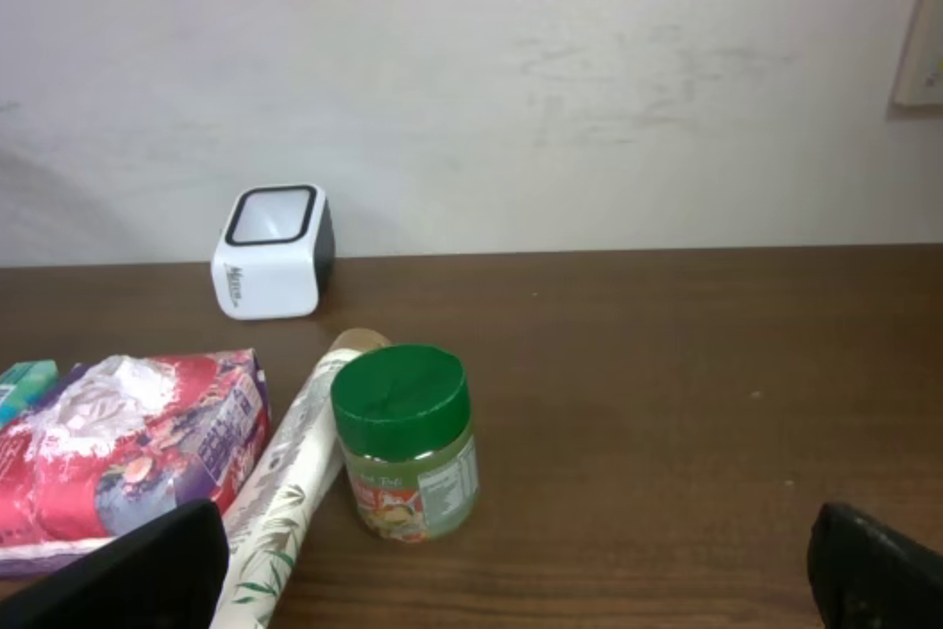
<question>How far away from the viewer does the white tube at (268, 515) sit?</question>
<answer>~27.0 cm</answer>
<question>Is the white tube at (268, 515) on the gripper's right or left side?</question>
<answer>Left</answer>
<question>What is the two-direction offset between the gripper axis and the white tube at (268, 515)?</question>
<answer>Left: 11.4 cm / down: 12.5 cm</answer>
